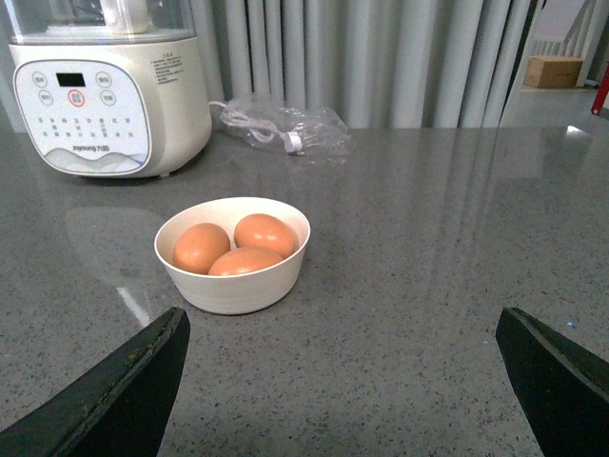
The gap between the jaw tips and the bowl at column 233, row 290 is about 16.0 centimeters.
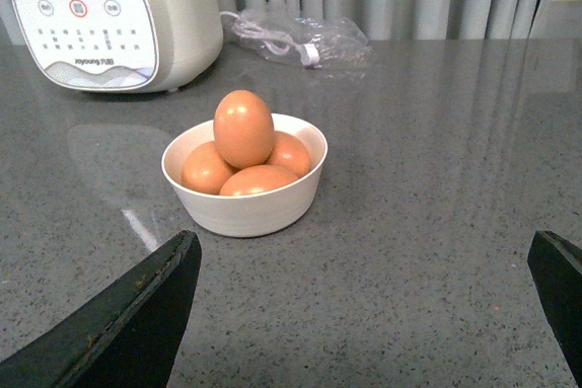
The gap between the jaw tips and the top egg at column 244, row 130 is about 18.2 centimeters.
